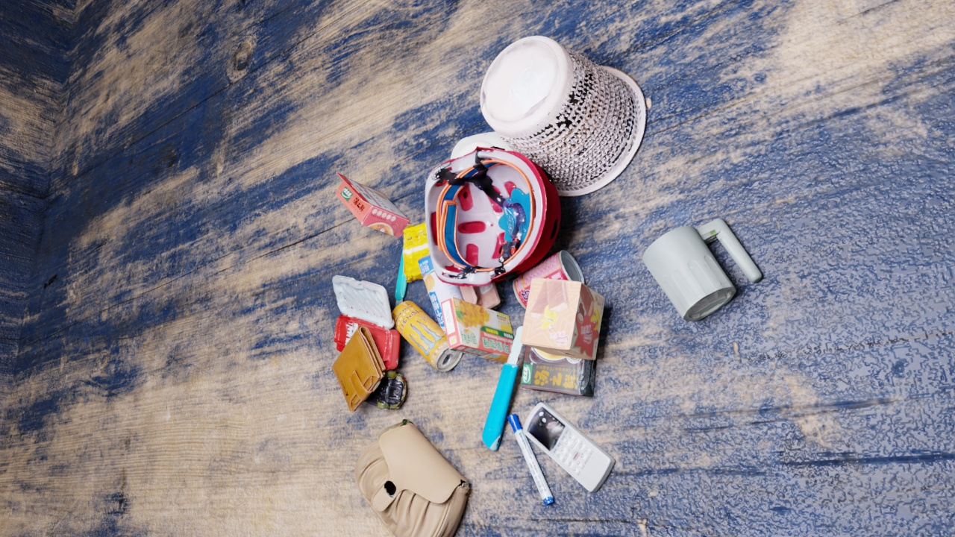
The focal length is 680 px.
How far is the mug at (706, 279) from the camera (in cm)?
91.9
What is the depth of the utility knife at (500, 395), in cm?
107.1
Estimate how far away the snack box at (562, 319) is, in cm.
96.3
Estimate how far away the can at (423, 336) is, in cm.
119.5
